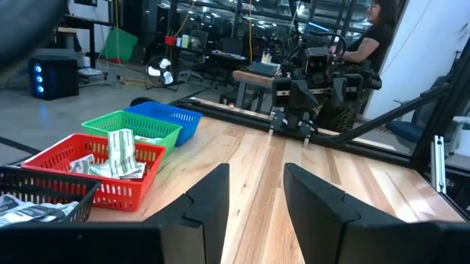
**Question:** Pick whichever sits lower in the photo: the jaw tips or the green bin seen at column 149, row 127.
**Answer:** The jaw tips.

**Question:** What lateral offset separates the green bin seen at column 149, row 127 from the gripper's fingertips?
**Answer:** 19.9 centimeters left.

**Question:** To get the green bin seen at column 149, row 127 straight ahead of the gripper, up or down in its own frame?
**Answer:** Down.

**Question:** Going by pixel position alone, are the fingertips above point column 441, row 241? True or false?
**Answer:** True.

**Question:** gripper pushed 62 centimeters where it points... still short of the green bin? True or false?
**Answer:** False.

